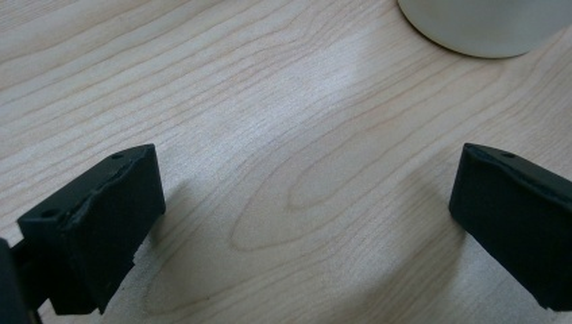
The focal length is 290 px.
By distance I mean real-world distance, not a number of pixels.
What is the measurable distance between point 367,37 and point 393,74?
21 mm

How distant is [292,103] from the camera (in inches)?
4.44

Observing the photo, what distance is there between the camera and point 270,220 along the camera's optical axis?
0.316 ft

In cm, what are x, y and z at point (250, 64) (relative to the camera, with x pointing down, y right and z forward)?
(-4.0, -1.5, 11.9)

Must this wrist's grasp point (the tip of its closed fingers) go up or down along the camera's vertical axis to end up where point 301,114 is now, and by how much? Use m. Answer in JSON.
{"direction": "up", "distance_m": 0.020}

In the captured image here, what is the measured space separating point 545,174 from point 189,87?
113mm

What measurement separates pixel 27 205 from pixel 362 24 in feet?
0.473

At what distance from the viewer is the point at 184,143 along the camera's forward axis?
4.16 inches

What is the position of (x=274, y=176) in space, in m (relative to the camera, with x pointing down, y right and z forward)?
(0.005, -0.004, 0.102)

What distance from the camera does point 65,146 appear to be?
0.342ft

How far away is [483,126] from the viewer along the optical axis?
0.111 metres

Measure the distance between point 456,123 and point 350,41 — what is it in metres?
0.054

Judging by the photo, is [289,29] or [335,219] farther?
[289,29]

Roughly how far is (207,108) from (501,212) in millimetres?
97

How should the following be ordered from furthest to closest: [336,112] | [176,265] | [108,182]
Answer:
[336,112] > [176,265] > [108,182]

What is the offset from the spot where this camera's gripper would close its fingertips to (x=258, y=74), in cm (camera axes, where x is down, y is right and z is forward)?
(-3.7, -2.1, 0.6)

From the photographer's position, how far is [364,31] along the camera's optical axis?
0.415ft

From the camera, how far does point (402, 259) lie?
92 mm

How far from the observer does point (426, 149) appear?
107 millimetres

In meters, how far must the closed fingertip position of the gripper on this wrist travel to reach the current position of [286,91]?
0.031

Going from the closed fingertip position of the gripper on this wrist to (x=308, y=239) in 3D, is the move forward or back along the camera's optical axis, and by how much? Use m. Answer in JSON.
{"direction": "back", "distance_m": 0.017}

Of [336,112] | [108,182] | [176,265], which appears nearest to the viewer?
[108,182]

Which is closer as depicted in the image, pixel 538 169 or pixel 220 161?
pixel 538 169

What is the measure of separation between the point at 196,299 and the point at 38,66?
0.365 ft

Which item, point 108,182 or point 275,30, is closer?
point 108,182

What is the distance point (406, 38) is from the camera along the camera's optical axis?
0.126 meters

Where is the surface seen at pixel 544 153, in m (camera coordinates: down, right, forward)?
(-0.003, 0.095, 0.107)
